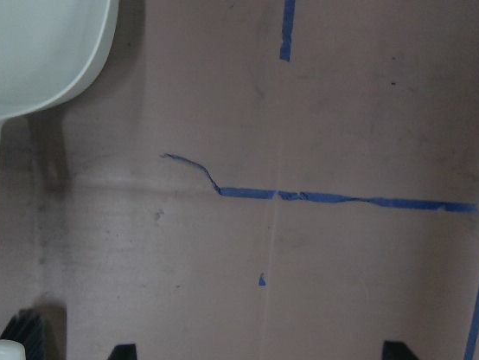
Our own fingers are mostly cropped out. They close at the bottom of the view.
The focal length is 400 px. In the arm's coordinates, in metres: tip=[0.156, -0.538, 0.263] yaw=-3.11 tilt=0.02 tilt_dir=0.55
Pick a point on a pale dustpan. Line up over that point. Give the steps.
Pale dustpan: pixel (23, 55)
Where the gripper would land: (244, 231)
Offset right in the picture: about -0.216 m
Offset up in the picture: about 0.183 m
Picture right, in the arm's axes = (cos(yaw), sin(yaw)) = (cos(-3.11), sin(-3.11)) = (-1.000, -0.032)
Picture up, in the arm's axes = (-sin(yaw), cos(yaw)) = (0.032, -1.000)
Move = offset right * picture right + offset up * picture up = -0.216 * (-1.000, -0.032) + 0.183 * (0.032, -1.000) = (0.222, -0.176) m
Target = tip + move = (0.156, -0.538) + (0.222, -0.176) = (0.378, -0.714) m
Length of the move = sqrt(0.222^2 + (-0.176)^2) = 0.283 m
Lined up before moving (within 0.02 m)? 0.283 >= 0.02, so no
